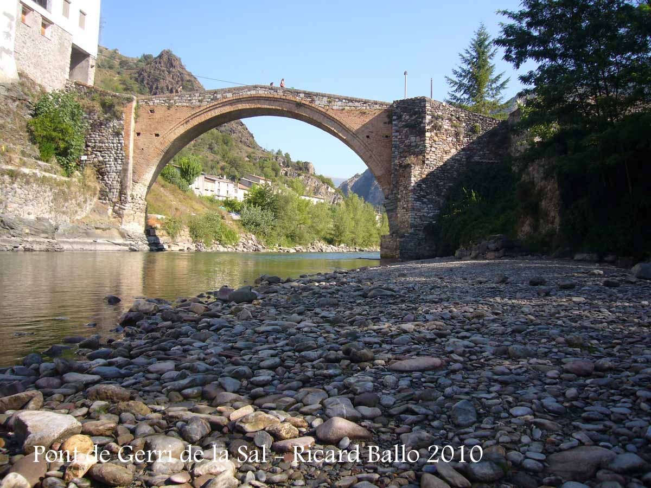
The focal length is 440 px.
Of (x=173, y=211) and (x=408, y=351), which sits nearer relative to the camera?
(x=408, y=351)

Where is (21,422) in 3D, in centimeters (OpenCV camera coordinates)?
(-116, 68, 166)

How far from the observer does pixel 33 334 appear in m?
3.64

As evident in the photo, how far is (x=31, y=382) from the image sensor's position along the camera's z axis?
2.36 meters

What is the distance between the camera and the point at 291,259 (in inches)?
703

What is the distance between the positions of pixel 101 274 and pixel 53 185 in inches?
400

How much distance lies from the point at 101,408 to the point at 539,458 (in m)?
1.76

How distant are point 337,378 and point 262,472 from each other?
0.88 meters

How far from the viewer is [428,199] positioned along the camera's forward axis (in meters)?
14.8

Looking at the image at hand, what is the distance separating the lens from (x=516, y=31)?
931 cm

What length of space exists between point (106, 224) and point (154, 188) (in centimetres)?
917

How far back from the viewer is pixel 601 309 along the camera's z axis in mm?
3461

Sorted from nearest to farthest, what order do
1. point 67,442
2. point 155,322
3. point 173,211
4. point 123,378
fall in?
point 67,442 → point 123,378 → point 155,322 → point 173,211

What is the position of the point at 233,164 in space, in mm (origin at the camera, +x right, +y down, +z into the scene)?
(-15528, -13342, 73062)

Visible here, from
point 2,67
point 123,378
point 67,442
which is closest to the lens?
point 67,442

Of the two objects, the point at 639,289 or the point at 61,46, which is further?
the point at 61,46

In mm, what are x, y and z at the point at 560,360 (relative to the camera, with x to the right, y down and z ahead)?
(1226, 610, 2270)

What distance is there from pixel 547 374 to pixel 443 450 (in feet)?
2.85

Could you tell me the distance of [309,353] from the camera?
8.78 feet

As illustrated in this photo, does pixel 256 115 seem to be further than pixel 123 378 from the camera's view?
Yes

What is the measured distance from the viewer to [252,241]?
98.4ft

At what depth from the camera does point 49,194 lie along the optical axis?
1636 cm

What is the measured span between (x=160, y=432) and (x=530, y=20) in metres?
10.5
